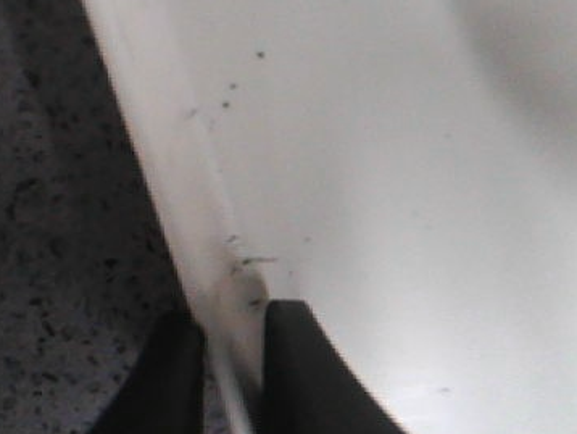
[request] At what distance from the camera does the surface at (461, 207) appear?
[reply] 13.4 centimeters
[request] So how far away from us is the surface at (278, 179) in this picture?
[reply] 13.1 centimeters
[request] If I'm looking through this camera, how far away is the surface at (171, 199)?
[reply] 12.9 centimeters
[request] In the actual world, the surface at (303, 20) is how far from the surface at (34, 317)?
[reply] 6.6 centimeters
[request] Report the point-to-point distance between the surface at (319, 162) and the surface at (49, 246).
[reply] 4.7 centimeters
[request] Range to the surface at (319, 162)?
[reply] 13.1 centimeters
